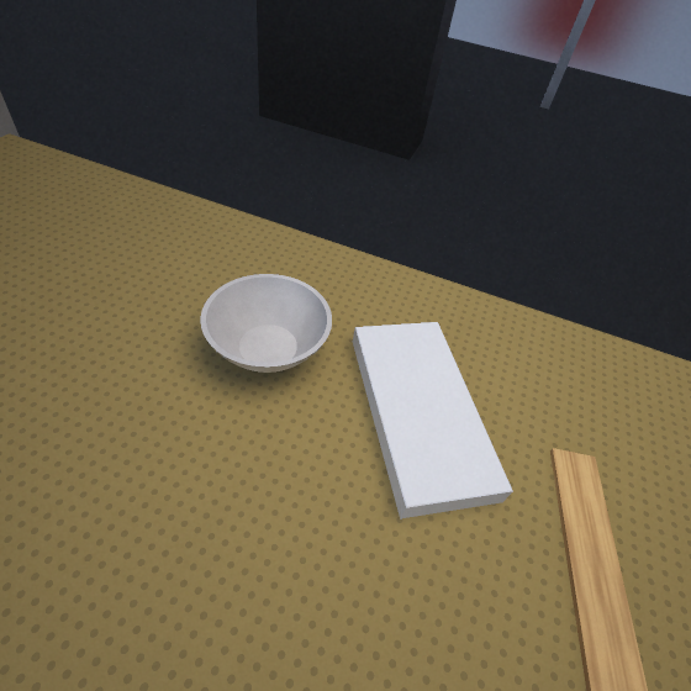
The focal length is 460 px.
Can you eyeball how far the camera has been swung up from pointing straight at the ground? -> approximately 42°
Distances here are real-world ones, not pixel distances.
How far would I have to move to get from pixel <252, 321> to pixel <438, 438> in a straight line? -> approximately 0.194 m
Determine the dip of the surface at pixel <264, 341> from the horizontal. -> approximately 0°
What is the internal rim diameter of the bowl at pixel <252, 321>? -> approximately 0.098 m
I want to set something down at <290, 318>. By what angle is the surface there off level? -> approximately 52°
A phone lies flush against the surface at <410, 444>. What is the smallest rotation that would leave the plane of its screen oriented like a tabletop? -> approximately 0°
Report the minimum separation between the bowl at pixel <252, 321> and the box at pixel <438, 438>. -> approximately 0.031 m
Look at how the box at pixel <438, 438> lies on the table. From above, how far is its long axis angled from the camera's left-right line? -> approximately 79°
